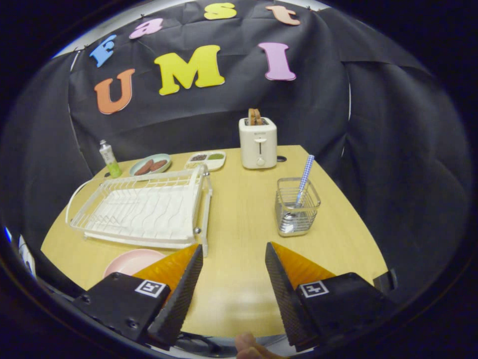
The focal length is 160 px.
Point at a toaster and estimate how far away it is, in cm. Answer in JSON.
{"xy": [257, 136], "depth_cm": 48.1}
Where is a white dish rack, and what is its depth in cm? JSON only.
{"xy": [140, 211], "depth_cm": 39.8}
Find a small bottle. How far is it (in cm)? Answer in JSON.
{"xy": [104, 150], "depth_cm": 51.3}
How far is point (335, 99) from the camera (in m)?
0.64
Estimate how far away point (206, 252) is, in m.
0.29
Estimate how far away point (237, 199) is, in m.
0.45
